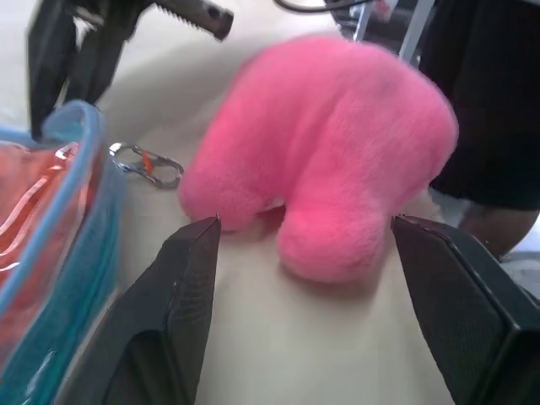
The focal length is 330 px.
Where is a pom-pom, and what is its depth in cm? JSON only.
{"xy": [329, 161], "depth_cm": 10.9}
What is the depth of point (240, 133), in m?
0.12
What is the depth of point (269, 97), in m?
0.11
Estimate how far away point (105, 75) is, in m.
0.15
